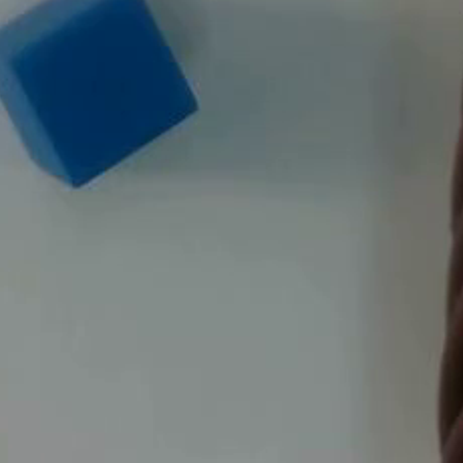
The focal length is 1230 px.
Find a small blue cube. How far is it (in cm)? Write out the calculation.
Position in the image: (87, 77)
Endpoints: (44, 0), (129, 153)
Apparent size = √((129 - 44)² + (153 - 0)²) = 175 px
Real size ≈ 3.6 cm
Distance = focal length · real size / apparent size = 1230 · 3.6 / 175 = 25.3 cm
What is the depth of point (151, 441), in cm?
28.8
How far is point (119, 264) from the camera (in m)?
0.28
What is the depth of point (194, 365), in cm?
28.7
